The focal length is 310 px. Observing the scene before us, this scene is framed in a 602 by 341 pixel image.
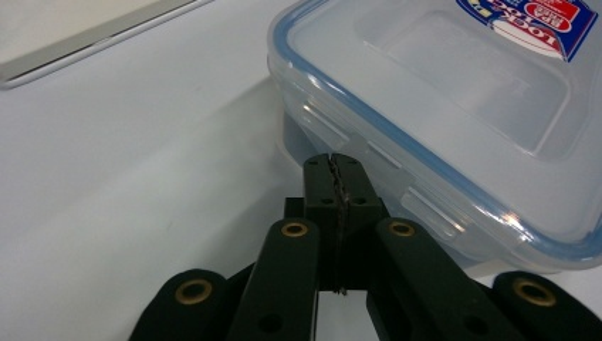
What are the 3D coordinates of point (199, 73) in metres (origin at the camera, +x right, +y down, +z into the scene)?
(-0.061, -0.058, 0.184)

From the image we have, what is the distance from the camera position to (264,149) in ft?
0.540

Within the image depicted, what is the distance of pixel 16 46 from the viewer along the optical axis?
164 mm

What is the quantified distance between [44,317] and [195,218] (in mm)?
66

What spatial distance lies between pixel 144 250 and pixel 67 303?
0.033 meters

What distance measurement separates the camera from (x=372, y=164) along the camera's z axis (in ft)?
0.389

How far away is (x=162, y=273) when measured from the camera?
131 mm

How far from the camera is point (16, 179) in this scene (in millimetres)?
143

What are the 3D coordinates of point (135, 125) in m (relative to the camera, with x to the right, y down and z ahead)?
(-0.088, -0.024, 0.163)

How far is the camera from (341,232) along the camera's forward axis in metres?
0.082

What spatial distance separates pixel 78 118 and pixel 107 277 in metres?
0.088

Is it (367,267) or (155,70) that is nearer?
(367,267)

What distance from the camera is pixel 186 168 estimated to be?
15.5 cm

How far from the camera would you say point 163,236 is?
0.138m

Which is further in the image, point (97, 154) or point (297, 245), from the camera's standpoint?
point (97, 154)

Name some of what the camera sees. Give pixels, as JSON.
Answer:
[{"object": "box", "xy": [456, 107]}]

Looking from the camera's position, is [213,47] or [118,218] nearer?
[118,218]

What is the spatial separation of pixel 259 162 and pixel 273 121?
0.091 feet
